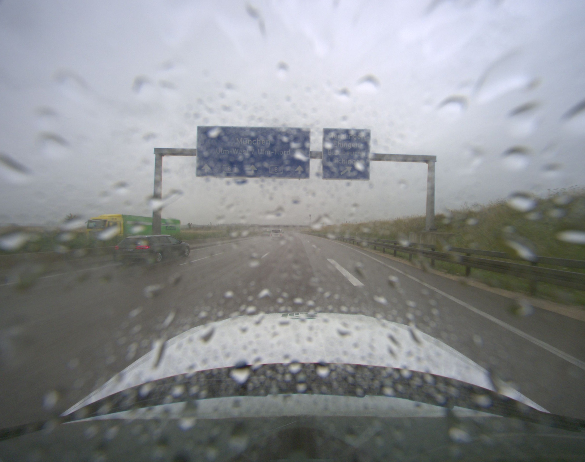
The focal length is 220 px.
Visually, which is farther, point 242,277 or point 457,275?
point 457,275

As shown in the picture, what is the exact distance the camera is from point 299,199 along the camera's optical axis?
17.9 m

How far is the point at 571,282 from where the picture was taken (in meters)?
4.15

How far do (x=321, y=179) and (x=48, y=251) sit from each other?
15891mm

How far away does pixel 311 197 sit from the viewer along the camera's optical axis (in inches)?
704

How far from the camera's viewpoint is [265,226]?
18.3 m

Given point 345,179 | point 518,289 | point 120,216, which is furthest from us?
point 120,216

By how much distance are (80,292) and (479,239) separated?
18.7 metres

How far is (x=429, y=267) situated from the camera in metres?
8.78

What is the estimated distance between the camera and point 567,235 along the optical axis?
8.42 m

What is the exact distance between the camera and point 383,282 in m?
6.33

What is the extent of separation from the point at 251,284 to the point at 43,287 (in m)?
6.07

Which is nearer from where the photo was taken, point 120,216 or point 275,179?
point 275,179

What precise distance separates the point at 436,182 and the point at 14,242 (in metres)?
24.4

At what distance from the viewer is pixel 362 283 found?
6.27 meters

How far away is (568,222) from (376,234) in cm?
2125

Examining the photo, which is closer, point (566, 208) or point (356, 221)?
point (566, 208)

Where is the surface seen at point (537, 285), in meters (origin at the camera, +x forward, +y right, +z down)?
(6.18, 6.79, 1.55)

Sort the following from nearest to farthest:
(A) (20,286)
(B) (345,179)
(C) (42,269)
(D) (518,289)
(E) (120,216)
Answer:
(D) (518,289) → (A) (20,286) → (C) (42,269) → (B) (345,179) → (E) (120,216)

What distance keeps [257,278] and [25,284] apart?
247 inches

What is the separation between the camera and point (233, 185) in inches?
697

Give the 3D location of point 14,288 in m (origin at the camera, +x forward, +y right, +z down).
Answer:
(6.09, -7.85, 1.61)

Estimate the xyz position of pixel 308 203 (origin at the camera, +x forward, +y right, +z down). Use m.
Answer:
(17.88, 0.95, -2.14)
